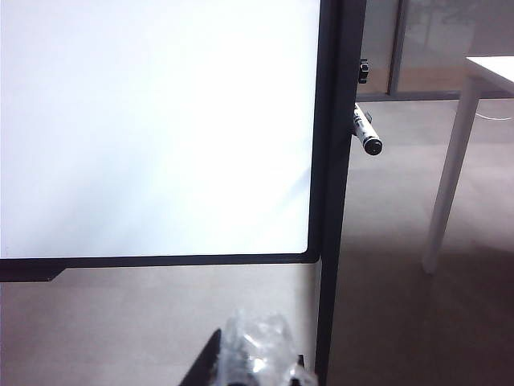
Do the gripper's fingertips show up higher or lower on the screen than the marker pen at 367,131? lower
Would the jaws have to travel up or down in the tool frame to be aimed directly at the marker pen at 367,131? down
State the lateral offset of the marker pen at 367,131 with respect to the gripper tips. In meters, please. right: 0.101 m
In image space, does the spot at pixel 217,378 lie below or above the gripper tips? below
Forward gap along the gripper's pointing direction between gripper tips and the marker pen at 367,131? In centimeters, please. around 25.5 cm
